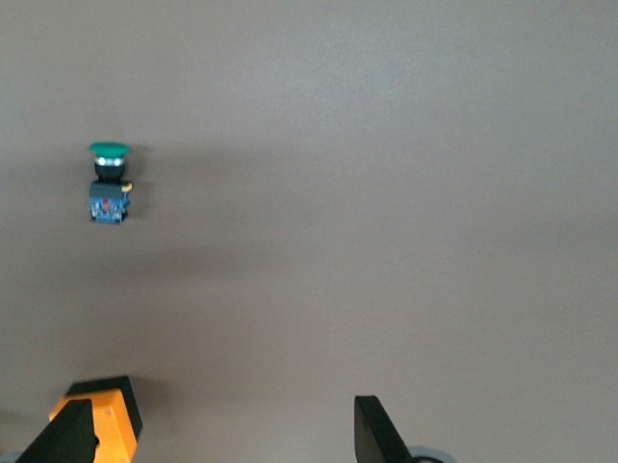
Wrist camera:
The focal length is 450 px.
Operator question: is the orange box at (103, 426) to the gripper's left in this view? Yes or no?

yes

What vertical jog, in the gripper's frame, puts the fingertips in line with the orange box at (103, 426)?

6.8 in down

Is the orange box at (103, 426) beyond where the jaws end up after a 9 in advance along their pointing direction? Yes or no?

yes

